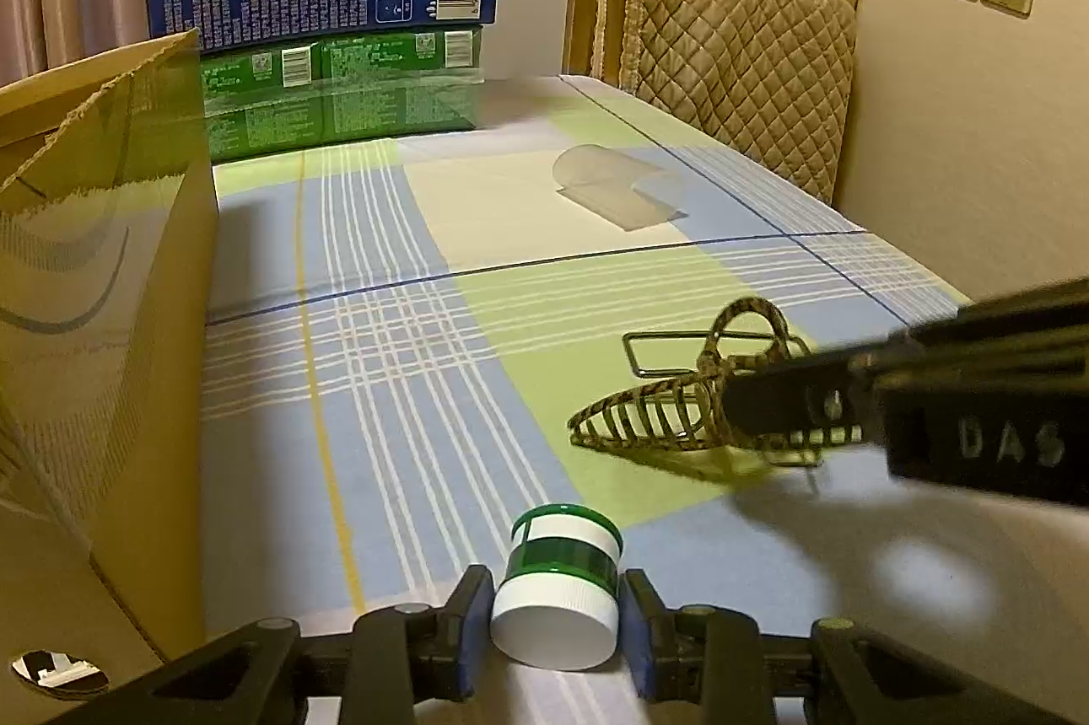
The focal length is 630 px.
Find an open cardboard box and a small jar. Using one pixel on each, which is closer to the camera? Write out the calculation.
Open cardboard box: at (69, 367), depth ≈ 9.5 cm
Small jar: at (563, 594), depth ≈ 13.6 cm
Depths: 9.5 < 13.6
Closer to the camera: open cardboard box
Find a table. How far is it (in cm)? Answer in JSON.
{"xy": [407, 367], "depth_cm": 25.1}
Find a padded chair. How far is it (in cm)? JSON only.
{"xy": [735, 55], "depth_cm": 69.5}
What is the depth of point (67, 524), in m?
0.084
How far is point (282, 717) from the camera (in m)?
0.075
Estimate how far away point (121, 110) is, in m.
0.133
